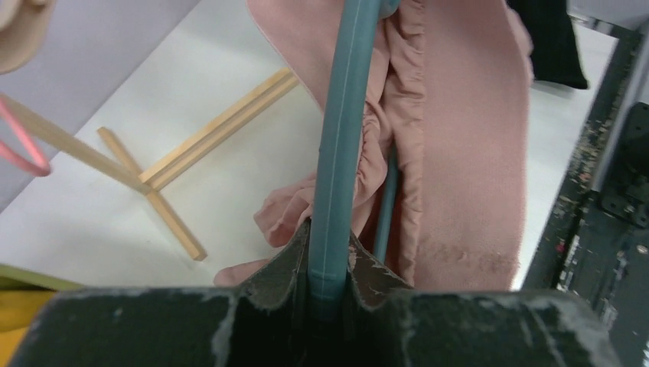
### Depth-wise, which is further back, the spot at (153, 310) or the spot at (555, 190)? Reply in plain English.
I think the spot at (555, 190).

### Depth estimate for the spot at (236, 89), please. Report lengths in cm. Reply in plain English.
It's 54.9 cm away.

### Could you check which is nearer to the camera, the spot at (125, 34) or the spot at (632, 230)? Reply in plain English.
The spot at (632, 230), it seems.

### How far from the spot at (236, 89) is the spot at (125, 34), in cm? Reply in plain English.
Best guess: 19.6 cm.

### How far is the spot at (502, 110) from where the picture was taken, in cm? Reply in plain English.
Somewhere near 14.9 cm.

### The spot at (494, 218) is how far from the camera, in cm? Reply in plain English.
Maybe 14.3 cm.

